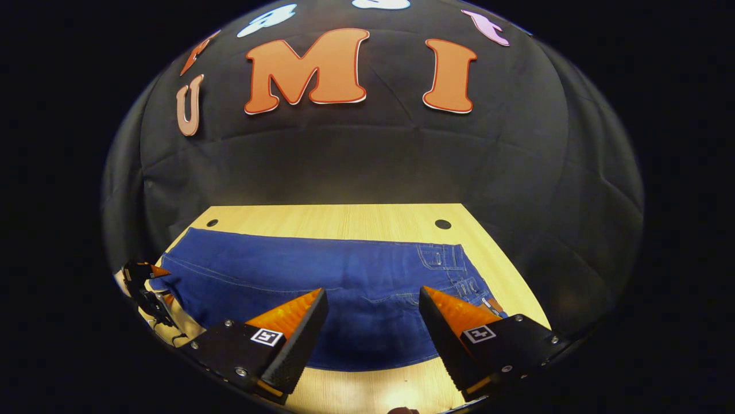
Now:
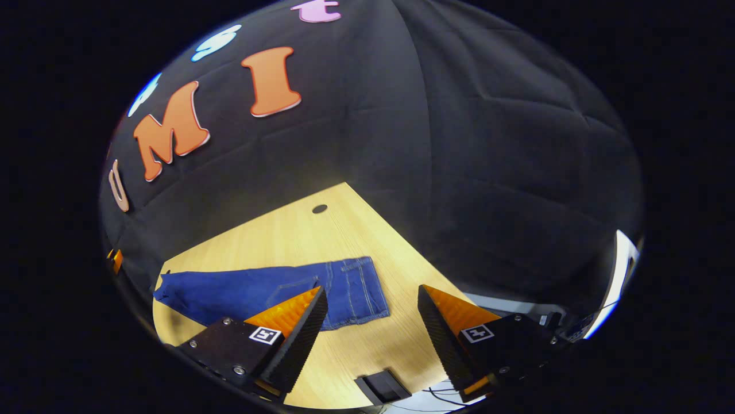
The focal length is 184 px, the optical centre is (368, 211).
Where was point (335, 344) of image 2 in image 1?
hidden
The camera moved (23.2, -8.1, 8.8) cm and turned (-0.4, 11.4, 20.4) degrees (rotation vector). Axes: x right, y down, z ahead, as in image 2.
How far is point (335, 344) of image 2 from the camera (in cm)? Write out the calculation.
Same point in image 1: hidden, so can't triangulate
Depth: about 22.7 cm
